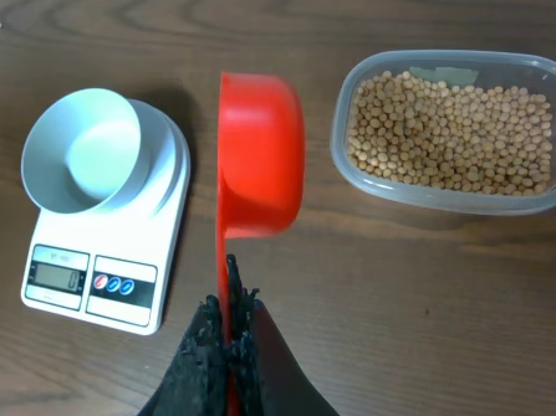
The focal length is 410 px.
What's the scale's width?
134 mm
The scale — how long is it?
213 mm
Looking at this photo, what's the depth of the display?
398 mm
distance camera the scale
385 mm
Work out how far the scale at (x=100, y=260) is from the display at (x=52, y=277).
56 mm
